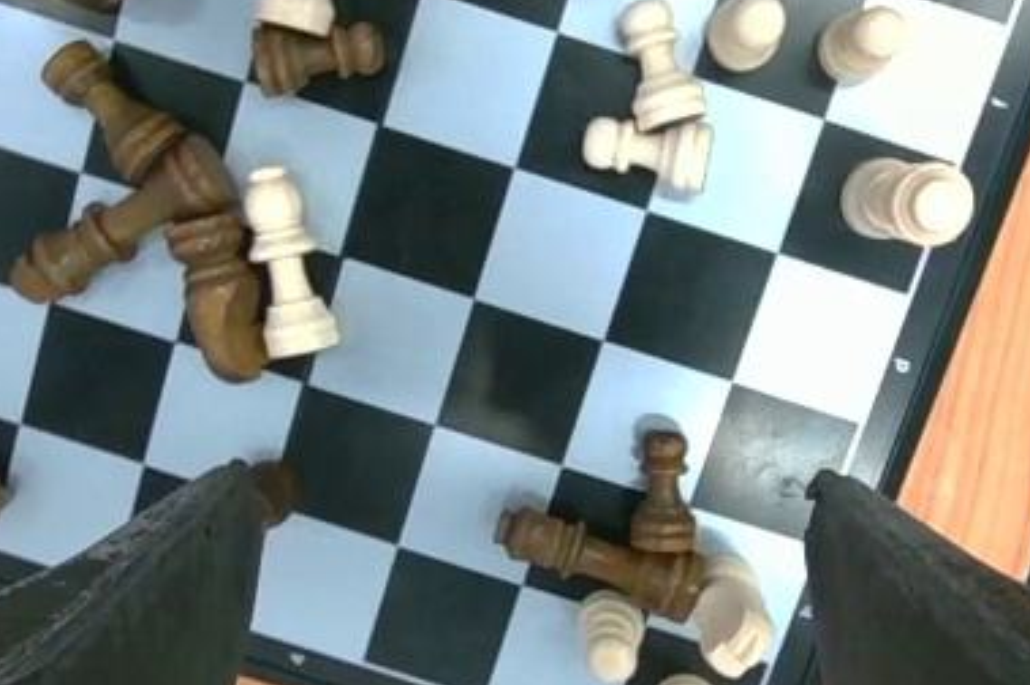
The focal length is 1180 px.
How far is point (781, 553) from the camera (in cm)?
28.2
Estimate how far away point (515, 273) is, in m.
0.273
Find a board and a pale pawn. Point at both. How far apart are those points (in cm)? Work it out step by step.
Board: pixel (566, 305), depth ≈ 27.4 cm
Pale pawn: pixel (303, 327), depth ≈ 26.3 cm
Offset in the image plane ≈ 5.9 cm
Depth offset = 27.4 − 26.3 = 1.1 cm
Distance = √(offset in the image plane² + depth offset²) = √(5.9² + 1.1²) = 6.0 cm
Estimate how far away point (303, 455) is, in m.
0.282
